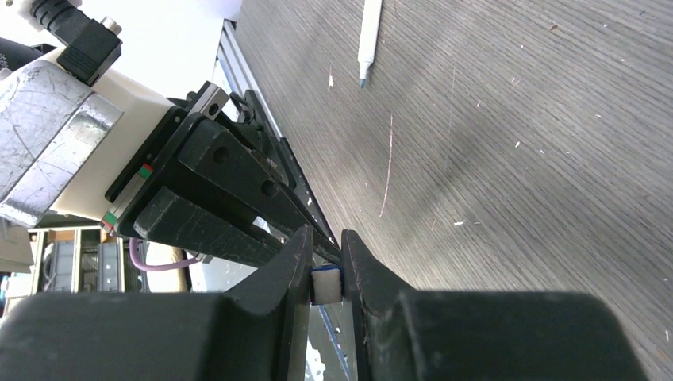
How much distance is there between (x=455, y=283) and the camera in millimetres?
217

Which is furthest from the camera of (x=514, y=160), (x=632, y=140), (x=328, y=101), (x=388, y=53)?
(x=328, y=101)

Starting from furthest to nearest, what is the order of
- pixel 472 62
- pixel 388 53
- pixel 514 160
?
pixel 388 53 > pixel 472 62 > pixel 514 160

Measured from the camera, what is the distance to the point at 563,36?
0.16 metres

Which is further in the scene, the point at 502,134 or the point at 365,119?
the point at 365,119

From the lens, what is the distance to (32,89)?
91 mm

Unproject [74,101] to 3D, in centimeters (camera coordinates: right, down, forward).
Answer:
(-7.2, -2.6, 9.5)

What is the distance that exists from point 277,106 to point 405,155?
0.24 meters

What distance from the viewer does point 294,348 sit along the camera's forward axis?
7.6 cm

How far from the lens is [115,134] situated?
134 millimetres

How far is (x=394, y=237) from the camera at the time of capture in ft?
0.86

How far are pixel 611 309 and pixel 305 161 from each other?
0.949 feet

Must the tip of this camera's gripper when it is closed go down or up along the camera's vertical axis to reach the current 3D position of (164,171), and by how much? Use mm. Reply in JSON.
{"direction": "up", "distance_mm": 28}

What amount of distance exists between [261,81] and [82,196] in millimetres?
386

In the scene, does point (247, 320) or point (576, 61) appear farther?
point (576, 61)

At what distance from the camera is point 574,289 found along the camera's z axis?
16.1 cm

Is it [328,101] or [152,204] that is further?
[328,101]

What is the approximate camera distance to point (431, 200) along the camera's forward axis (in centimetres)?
23.3

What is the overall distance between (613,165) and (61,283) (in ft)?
14.73

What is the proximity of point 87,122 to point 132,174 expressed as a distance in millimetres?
54

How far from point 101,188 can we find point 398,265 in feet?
0.64

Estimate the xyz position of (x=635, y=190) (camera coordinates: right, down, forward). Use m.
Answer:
(0.127, -0.002, 0.142)

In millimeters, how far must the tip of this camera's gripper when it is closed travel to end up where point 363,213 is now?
148

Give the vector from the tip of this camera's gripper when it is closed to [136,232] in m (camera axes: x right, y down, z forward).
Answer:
(-0.084, -0.002, 0.002)

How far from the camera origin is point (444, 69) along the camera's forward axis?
22.3 cm

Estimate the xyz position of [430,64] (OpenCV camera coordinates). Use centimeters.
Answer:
(6.7, -8.9, 23.3)

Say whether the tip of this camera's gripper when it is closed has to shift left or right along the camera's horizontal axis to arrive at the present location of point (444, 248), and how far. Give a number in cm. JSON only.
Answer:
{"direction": "right", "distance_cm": 7.6}
